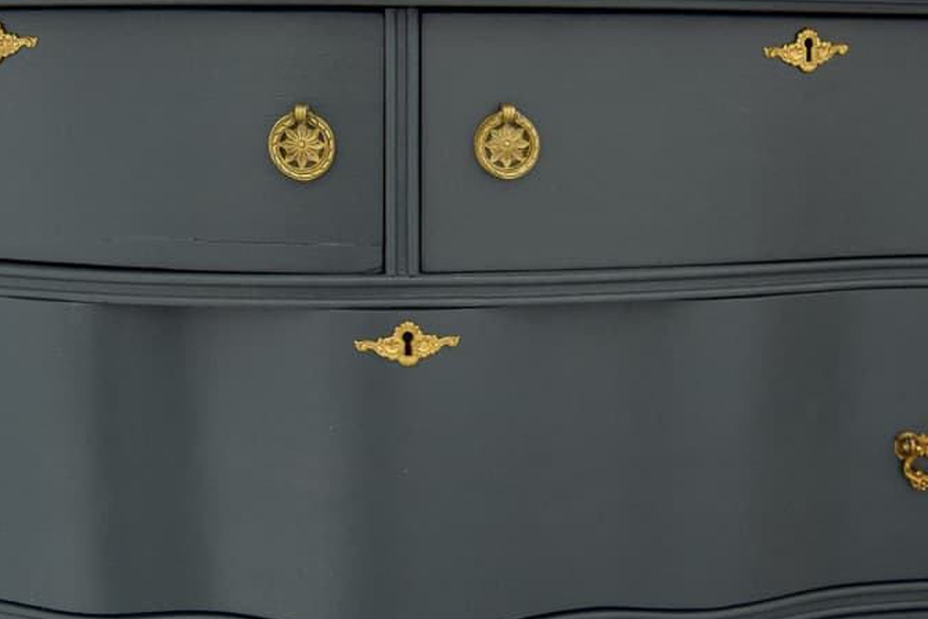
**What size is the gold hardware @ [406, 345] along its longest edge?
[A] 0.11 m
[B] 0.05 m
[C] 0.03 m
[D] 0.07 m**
D

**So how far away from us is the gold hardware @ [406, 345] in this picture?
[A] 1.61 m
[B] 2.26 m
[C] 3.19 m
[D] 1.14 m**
D

